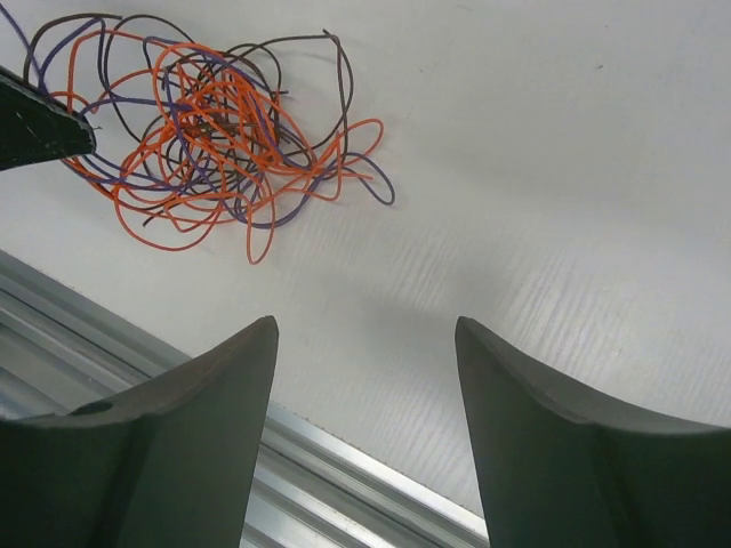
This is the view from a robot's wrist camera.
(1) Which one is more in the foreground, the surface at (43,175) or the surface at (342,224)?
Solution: surface at (342,224)
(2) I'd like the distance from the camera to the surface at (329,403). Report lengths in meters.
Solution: 0.278
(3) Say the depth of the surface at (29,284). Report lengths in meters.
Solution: 0.328
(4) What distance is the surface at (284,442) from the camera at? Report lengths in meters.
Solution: 0.285
